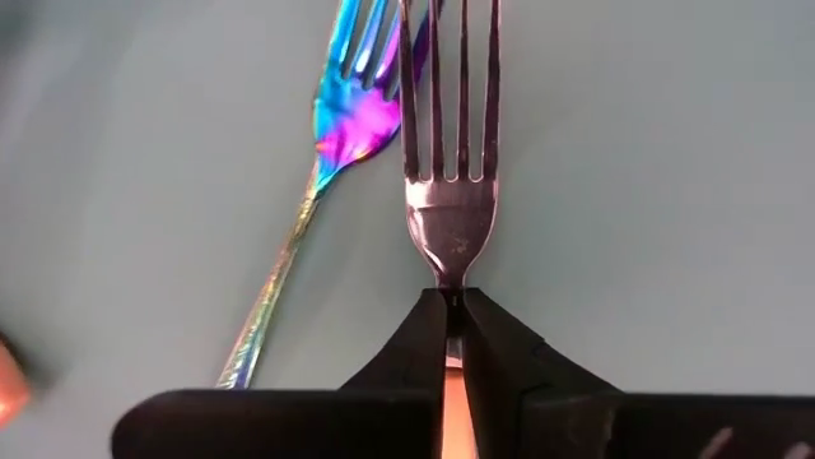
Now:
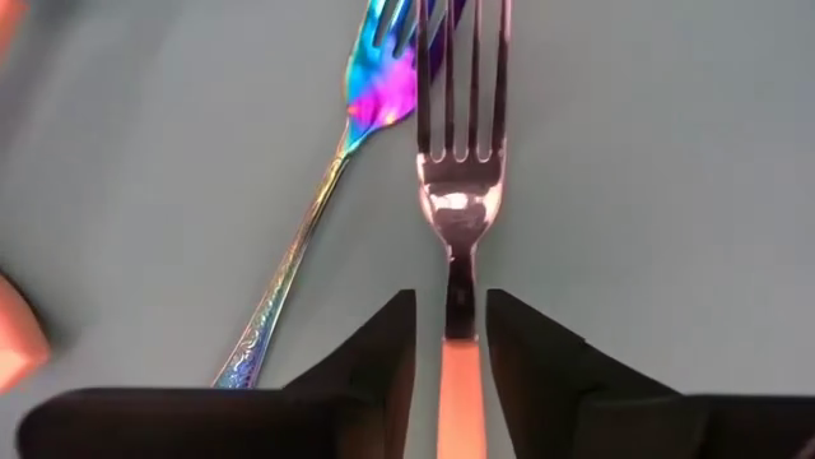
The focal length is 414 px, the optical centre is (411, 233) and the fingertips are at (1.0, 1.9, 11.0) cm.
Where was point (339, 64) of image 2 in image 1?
[306, 95]
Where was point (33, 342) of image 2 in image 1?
[13, 385]
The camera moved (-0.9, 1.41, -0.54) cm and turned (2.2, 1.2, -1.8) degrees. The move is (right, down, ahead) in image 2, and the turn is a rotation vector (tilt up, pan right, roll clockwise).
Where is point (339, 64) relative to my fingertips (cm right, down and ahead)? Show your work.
Same point in image 1: (306, 95)
Lens distortion: small
Corrected for the turn = (306, 95) rotated by (-2.2, -1.2, 1.8) degrees = (302, 108)
Parallax in y = 108 − 64 = 44 px
Pixels from centre = 108 − 233 = -125 px
Depth = (focal length × move down − pixels from centre × move ahead) ÷ parallax = (414 × 1.41 − (-125) × (-0.54)) ÷ 44 = (583.74 − 67.5) ÷ 44 = 516.24 ÷ 44 = 11.7 cm
Right of the camera = (x − centre x) × depth ÷ focal length = (339 − 411) × 11.7 ÷ 414 = -2.0 cm
Down from the camera = (y − centre y) × depth ÷ focal length = (64 − 233) × 11.7 ÷ 414 = -4.8 cm
From the fingertips = (right, down, depth) − fingertips = (-2.0, -4.8, 11.7) − (1.0, 1.9, 11.0) = (-3.0, -6.7, 0.7) cm
Between the fingers? no
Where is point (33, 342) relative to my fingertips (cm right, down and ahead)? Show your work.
Same point in image 1: (13, 385)
Lens distortion: small
Corrected for the turn = (13, 385) rotated by (-2.2, -1.2, 1.8) degrees = (-15, 393)
Parallax in y = 393 − 342 = 51 px
Pixels from centre = 393 − 233 = 160 px
Depth = (focal length × move down − pixels from centre × move ahead) ÷ parallax = (414 × 1.41 − 160 × (-0.54)) ÷ 51 = (583.74 − (-86.4)) ÷ 51 = 670.14 ÷ 51 = 13.1 cm
Right of the camera = (x − centre x) × depth ÷ focal length = (33 − 411) × 13.1 ÷ 414 = -12.0 cm
Down from the camera = (y − centre y) × depth ÷ focal length = (342 − 233) × 13.1 ÷ 414 = 3.4 cm
From the fingertips = (right, down, depth) − fingertips = (-12.0, 3.4, 13.1) − (1.0, 1.9, 11.0) = (-13.0, 1.5, 2.1) cm
Between the fingers? no
